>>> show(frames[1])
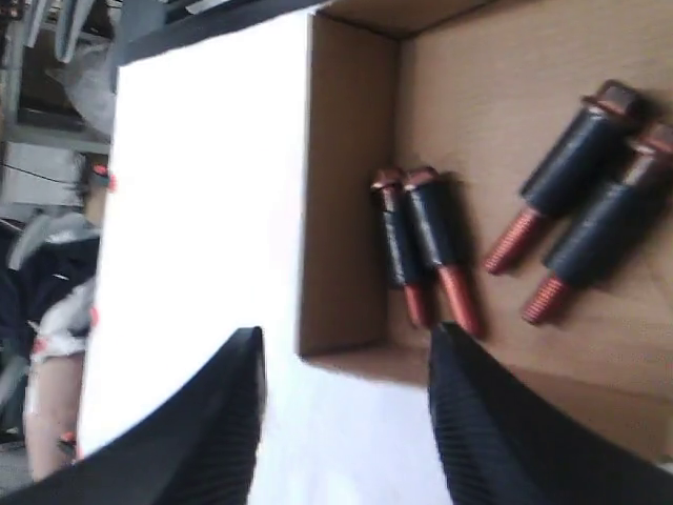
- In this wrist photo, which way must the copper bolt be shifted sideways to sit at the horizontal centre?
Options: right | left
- left
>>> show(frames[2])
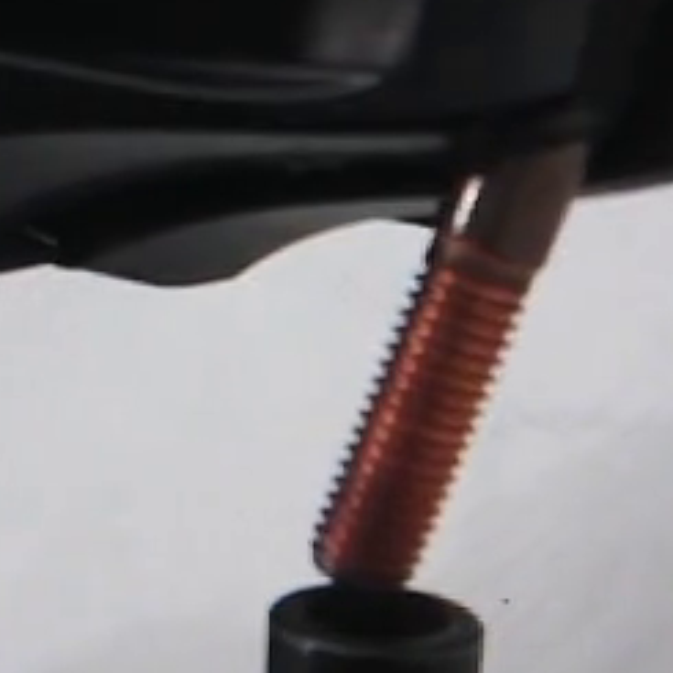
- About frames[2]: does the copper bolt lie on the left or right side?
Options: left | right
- right
